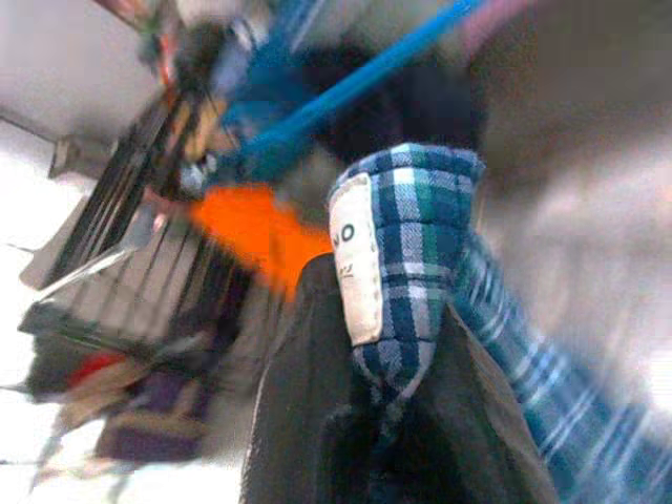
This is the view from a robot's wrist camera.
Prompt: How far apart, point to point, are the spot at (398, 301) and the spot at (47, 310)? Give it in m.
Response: 1.198

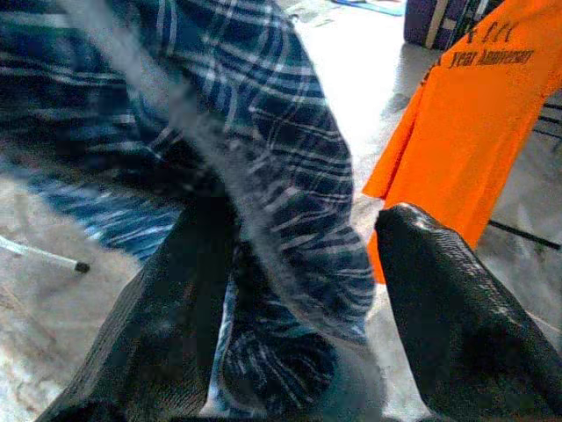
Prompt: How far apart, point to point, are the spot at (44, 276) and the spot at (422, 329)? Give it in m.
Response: 1.107

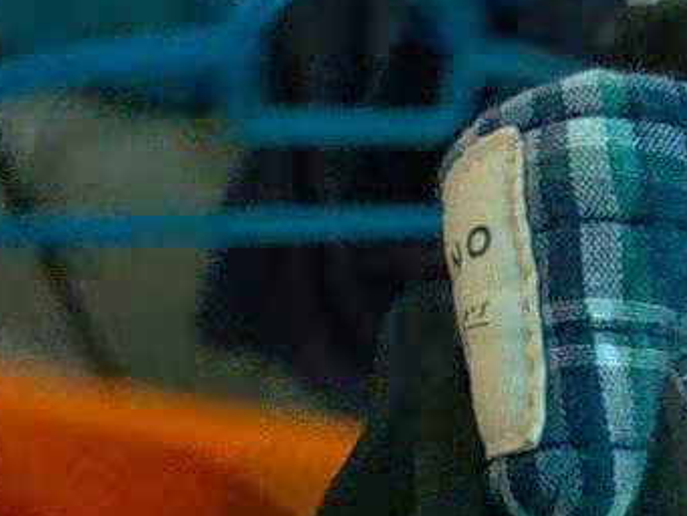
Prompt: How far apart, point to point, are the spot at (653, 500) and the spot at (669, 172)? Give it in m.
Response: 0.026

